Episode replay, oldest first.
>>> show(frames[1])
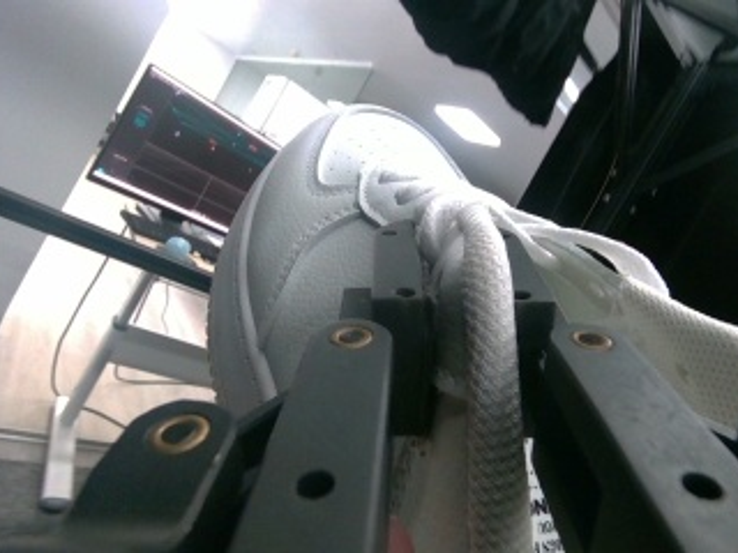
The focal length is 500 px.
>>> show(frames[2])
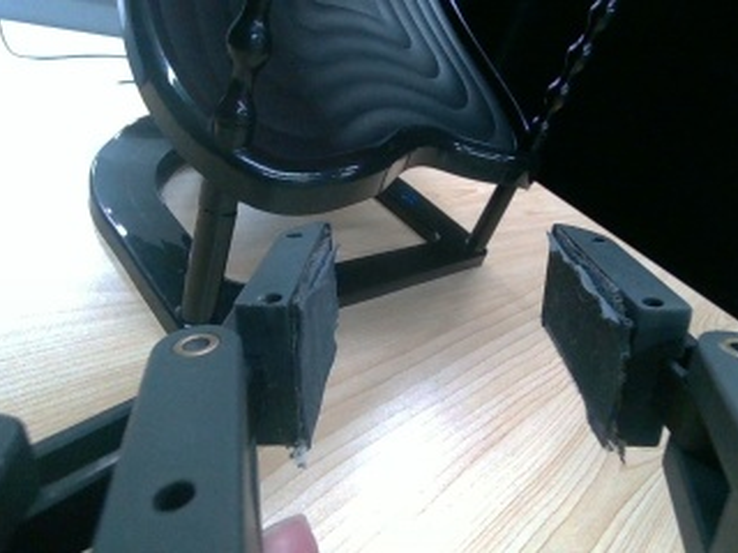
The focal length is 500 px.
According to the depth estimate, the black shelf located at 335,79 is 0.27 meters from the camera.
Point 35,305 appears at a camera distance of 0.25 meters.
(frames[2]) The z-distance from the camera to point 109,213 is 0.30 meters.
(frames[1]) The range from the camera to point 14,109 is 1.29 meters.
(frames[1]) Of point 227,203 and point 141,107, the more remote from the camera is point 227,203.
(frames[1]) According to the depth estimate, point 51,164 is 1.37 meters from the camera.
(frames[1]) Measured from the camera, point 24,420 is 1.62 meters away.
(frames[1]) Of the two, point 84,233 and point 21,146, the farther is point 21,146.
